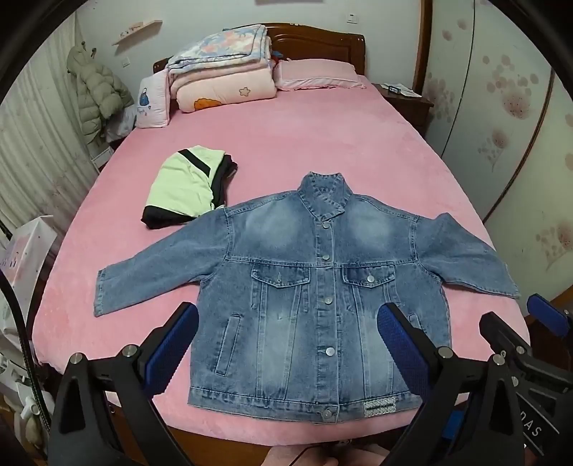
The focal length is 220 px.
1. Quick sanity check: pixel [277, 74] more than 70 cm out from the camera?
yep
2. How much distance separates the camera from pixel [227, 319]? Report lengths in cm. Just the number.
42.0
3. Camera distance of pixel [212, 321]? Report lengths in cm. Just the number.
41.6
